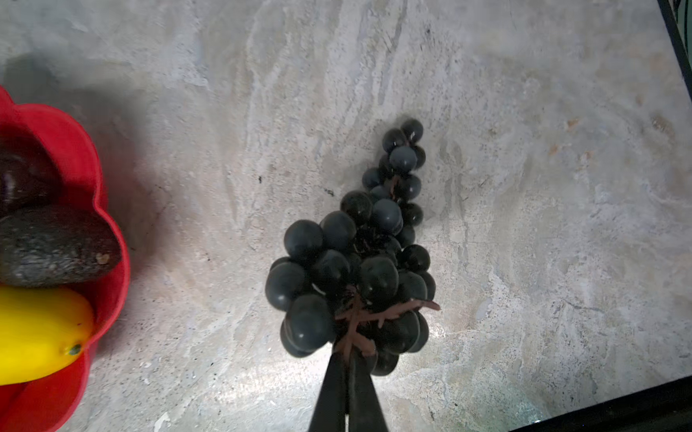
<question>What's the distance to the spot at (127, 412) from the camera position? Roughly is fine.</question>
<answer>22 cm</answer>
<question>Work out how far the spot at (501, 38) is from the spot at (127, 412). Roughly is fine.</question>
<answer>43 cm</answer>
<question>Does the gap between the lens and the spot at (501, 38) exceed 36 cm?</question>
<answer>no</answer>
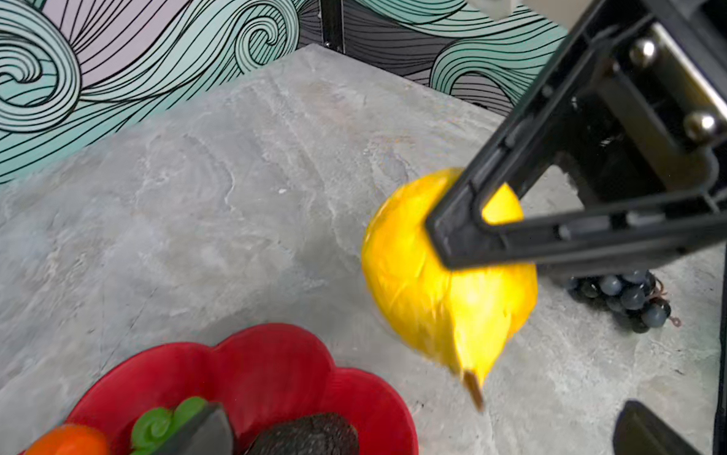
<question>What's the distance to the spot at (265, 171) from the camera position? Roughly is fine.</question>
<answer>53 cm</answer>
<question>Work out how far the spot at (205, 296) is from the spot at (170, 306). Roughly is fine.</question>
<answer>3 cm</answer>
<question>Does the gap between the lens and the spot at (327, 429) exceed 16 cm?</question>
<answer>yes</answer>
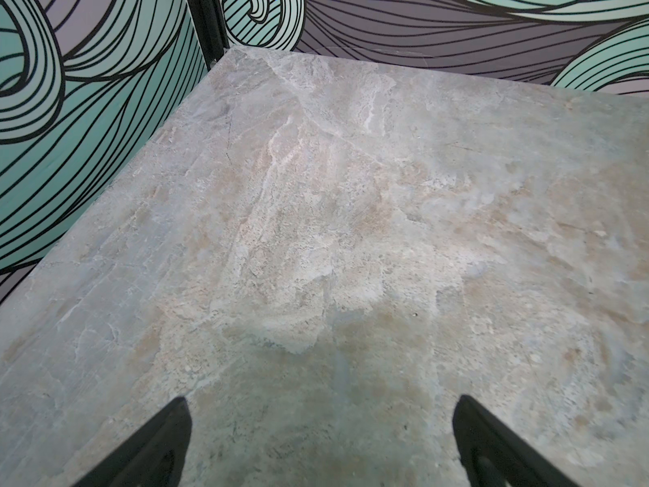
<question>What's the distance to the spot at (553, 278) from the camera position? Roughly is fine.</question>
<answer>19 cm</answer>
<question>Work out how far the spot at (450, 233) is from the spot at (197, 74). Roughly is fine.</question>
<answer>40 cm</answer>
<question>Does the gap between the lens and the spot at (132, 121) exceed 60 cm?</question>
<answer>no</answer>
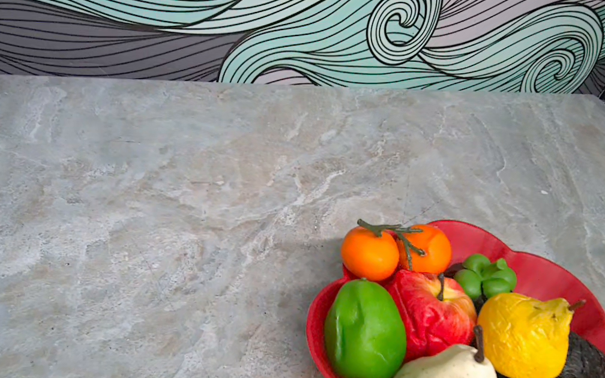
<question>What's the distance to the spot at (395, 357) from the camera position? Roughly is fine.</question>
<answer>24 cm</answer>
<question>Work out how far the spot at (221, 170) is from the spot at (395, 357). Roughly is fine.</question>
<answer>28 cm</answer>
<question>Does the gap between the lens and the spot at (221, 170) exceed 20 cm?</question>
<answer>yes</answer>
